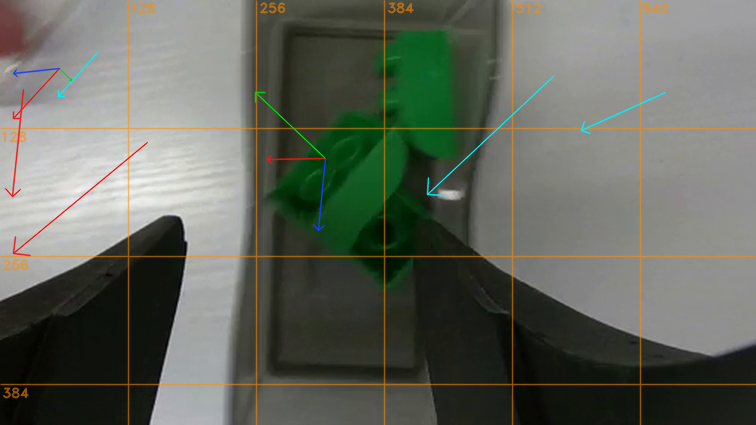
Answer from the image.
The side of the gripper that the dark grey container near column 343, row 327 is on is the right.
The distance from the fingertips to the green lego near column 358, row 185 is 5.1 centimetres.
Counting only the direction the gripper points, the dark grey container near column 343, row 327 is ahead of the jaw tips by 2.2 centimetres.
